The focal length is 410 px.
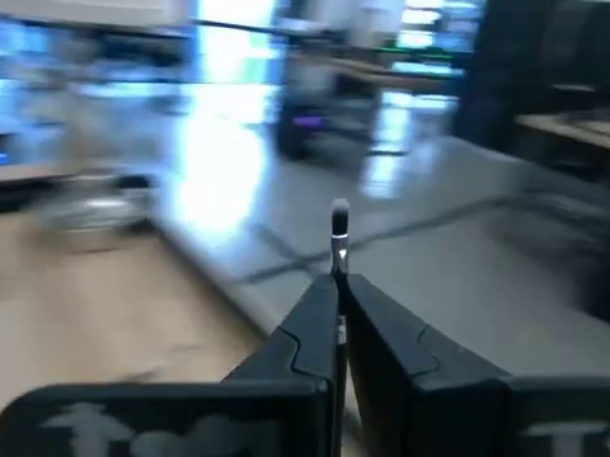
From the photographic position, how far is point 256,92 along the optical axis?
4842 millimetres

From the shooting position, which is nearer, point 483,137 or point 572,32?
point 572,32

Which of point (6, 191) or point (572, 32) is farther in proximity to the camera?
point (572, 32)

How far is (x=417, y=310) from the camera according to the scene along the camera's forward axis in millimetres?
1926

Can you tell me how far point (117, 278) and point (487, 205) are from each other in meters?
3.263

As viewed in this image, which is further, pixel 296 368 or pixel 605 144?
pixel 605 144

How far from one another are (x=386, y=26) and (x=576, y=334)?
271.2 cm

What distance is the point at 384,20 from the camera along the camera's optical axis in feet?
11.122

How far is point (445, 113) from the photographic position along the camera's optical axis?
4.301m

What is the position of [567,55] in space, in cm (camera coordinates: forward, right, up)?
(346.8, 224.0, 148.0)

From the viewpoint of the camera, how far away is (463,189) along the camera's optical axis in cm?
350.8

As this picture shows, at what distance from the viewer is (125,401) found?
34 millimetres

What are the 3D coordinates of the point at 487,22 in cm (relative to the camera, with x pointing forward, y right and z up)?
(385.2, 172.4, 195.2)

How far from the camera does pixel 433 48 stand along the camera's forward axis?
3627 mm

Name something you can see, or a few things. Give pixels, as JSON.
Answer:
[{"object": "brush", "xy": [339, 235]}]

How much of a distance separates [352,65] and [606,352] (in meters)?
2.612

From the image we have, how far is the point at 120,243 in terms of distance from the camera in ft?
1.786

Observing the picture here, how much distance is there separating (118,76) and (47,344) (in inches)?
181.90
